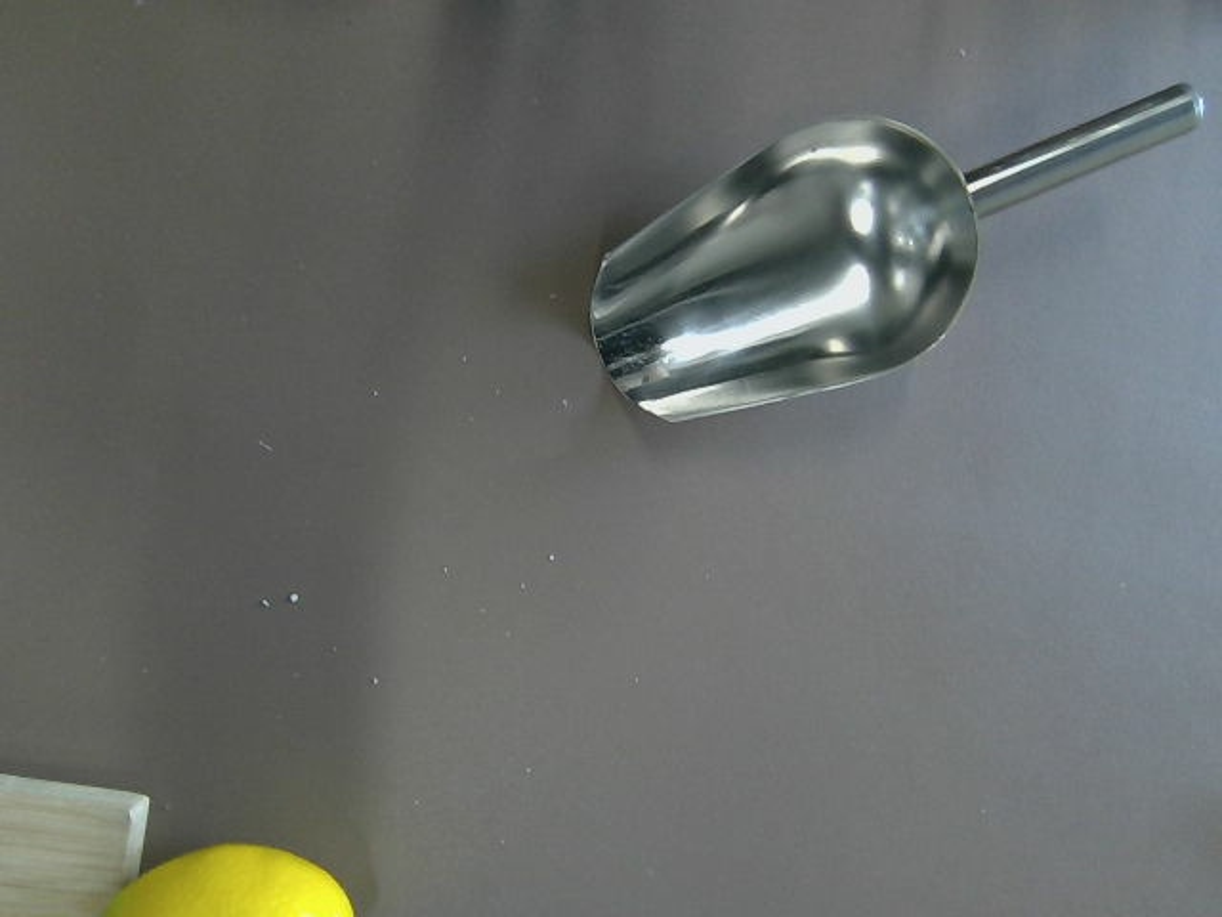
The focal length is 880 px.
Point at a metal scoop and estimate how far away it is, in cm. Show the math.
Pixel: (812, 268)
Endpoints: (834, 122), (954, 315)
Size in the image = √((954 − 834)² + (315 − 122)²) = 227 px
Real size ≈ 8.6 cm
Distance = focal length × real size ÷ size in the image = 880 × 8.6 ÷ 227 = 33.3 cm
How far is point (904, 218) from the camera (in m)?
0.344
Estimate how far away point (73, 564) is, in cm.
33.9
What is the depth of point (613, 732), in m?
0.366
